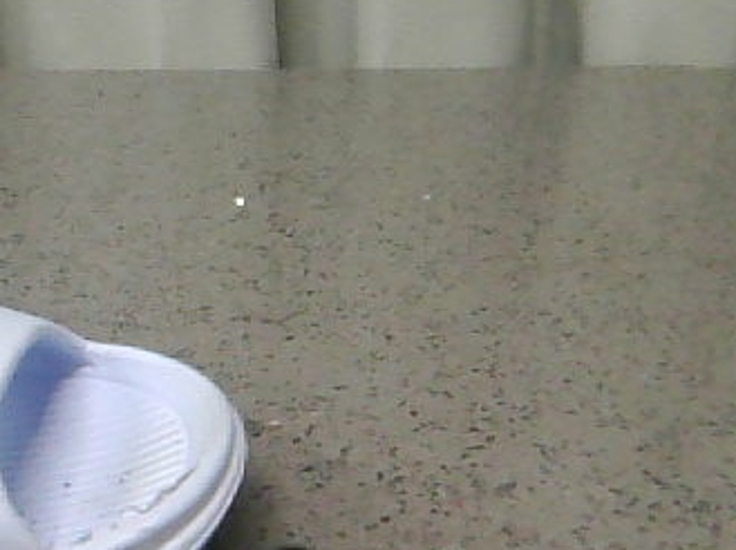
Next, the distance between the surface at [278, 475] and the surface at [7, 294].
about 0.136 meters
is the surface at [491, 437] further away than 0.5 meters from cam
nope
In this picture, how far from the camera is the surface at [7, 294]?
about 0.347 meters
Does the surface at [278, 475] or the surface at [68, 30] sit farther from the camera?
the surface at [68, 30]
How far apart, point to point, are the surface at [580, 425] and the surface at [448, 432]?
about 0.034 meters
